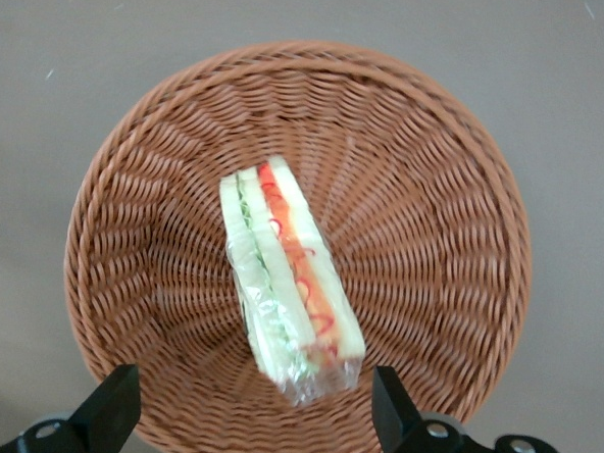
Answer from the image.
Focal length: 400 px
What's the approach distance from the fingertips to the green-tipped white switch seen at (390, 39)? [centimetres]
Not in frame.
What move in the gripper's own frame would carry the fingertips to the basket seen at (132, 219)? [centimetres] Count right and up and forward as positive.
[-9.4, +5.1, +11.8]
